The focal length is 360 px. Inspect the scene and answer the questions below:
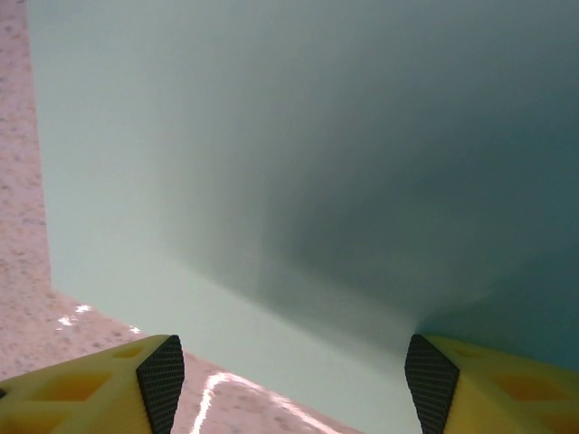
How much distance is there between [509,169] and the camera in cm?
7.5

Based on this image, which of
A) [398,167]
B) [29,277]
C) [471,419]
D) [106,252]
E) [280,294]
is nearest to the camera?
[471,419]

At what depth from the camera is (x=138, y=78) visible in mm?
111

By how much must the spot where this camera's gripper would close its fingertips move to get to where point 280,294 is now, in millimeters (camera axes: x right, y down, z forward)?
(-5, -12, 14)

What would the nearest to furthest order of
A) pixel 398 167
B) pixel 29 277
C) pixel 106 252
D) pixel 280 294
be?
1. pixel 398 167
2. pixel 280 294
3. pixel 106 252
4. pixel 29 277

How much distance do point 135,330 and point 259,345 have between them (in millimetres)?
58

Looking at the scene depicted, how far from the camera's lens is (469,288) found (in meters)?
0.083

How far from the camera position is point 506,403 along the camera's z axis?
0.187ft

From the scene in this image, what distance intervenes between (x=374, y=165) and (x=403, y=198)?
0.011 m

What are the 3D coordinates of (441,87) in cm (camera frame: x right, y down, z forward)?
(3.3, -2.9, 7.7)

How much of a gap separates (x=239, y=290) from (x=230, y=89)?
0.201 ft

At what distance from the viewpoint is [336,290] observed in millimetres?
99

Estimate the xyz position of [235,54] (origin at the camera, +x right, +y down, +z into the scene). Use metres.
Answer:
(-0.015, -0.045, 0.095)

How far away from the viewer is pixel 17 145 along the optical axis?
0.147 m

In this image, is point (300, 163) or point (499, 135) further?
point (300, 163)

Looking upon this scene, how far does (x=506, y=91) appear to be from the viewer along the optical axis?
0.072 metres

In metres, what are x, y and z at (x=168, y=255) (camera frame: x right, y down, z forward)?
(-0.043, 0.012, 0.124)

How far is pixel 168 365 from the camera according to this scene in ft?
0.274

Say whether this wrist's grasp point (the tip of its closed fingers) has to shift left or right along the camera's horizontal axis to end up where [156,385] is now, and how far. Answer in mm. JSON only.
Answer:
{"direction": "left", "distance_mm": 31}

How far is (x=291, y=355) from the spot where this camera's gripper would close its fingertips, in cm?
2.0

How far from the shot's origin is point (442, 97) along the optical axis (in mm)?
77

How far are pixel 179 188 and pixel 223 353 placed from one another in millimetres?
59

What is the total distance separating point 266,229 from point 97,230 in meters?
0.075

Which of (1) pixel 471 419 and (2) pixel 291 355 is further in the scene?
(2) pixel 291 355

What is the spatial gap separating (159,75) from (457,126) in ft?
0.282

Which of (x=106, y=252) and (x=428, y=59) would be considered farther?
(x=106, y=252)

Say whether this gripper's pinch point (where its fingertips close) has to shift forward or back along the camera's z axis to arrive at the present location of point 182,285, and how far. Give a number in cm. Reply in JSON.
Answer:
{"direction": "forward", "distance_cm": 3.1}
